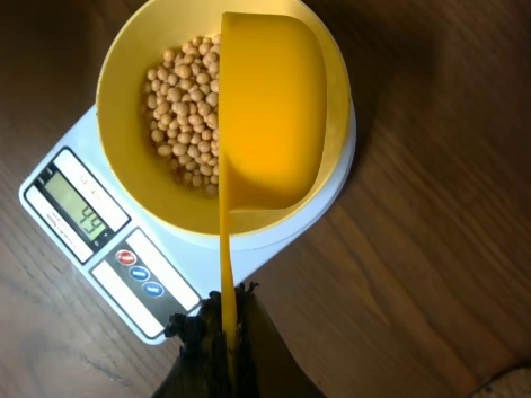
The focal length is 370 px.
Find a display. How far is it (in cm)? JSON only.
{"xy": [59, 188], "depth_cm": 25.4}
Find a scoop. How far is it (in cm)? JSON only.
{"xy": [272, 77], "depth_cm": 10.1}
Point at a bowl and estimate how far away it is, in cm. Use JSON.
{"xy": [179, 16], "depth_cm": 17.9}
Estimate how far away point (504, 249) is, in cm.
23.8
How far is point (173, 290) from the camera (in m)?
0.252
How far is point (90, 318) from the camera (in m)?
0.284
